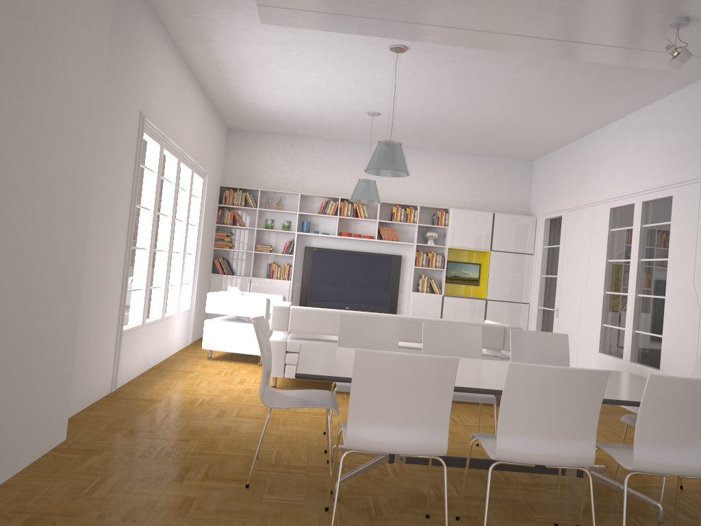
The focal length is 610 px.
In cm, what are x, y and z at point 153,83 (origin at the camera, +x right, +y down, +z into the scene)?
(-188, -158, 577)

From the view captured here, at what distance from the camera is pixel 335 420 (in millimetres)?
5141

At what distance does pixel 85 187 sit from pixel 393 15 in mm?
2681

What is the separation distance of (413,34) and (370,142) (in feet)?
17.2

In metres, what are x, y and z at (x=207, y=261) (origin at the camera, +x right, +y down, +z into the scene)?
(-2.26, 0.19, 9.63)

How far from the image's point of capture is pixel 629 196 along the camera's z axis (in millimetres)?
7242

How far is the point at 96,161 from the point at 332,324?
2.80 metres

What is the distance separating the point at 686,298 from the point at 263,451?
174 inches

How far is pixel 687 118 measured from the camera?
6.25 metres

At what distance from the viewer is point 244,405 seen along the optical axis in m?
5.38

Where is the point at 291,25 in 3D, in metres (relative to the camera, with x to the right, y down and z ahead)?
(-0.51, -1.93, 5.22)

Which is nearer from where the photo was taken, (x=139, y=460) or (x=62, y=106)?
(x=62, y=106)

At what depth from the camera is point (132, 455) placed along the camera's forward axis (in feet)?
12.4

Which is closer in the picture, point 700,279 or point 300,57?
point 700,279

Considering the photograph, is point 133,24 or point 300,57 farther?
point 300,57

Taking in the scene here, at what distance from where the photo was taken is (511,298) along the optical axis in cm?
1022

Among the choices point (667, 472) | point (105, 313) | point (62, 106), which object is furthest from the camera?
point (105, 313)

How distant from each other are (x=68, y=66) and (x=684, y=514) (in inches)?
176

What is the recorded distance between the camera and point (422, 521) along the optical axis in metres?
3.17

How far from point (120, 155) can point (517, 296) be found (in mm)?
7201

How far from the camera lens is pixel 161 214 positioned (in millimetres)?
6719

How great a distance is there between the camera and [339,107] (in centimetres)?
840

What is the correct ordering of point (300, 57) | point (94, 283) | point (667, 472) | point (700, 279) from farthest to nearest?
1. point (300, 57)
2. point (700, 279)
3. point (94, 283)
4. point (667, 472)
